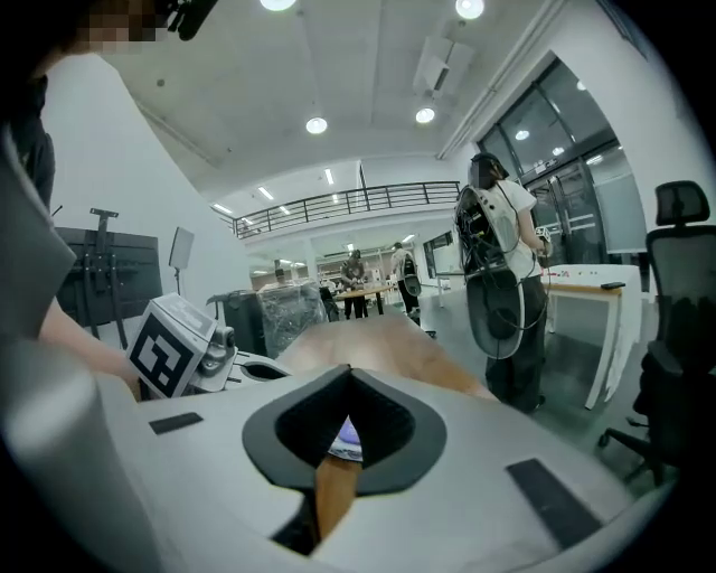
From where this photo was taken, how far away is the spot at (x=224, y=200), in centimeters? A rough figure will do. 541 cm
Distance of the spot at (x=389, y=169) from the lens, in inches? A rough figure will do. 187 in
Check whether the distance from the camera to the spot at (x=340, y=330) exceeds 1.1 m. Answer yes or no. no
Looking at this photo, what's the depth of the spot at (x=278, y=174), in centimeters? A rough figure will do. 459 cm
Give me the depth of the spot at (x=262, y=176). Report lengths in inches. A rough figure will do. 179 in
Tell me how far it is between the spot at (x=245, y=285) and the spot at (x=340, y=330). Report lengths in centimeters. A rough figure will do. 275 cm
